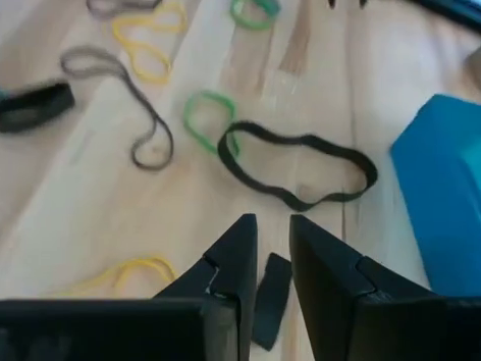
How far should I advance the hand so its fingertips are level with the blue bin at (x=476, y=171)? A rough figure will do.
Approx. 10 inches
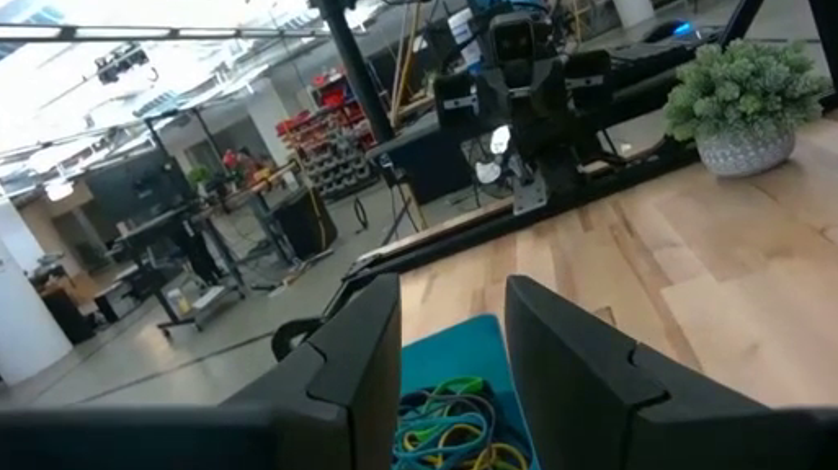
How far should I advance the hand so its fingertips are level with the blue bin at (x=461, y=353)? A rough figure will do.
Approx. 8 inches
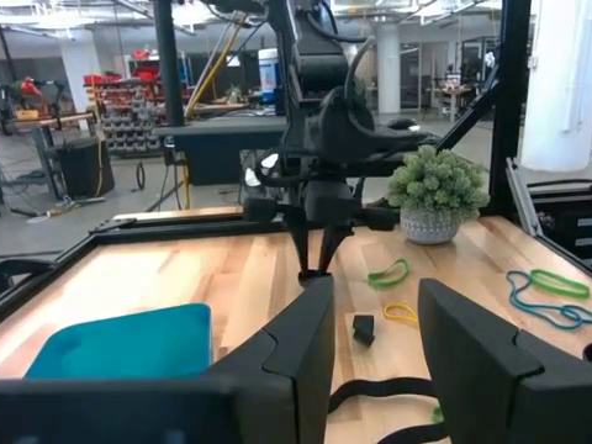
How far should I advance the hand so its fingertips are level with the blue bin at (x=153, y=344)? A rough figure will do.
Approx. 8 inches
